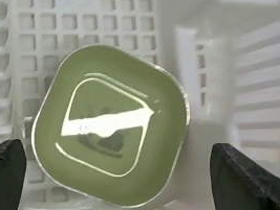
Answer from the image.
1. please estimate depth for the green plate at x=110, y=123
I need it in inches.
15 in.
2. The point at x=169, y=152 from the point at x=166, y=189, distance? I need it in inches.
2 in.
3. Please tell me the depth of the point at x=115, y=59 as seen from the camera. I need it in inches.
15 in.
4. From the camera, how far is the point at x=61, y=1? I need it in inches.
17 in.
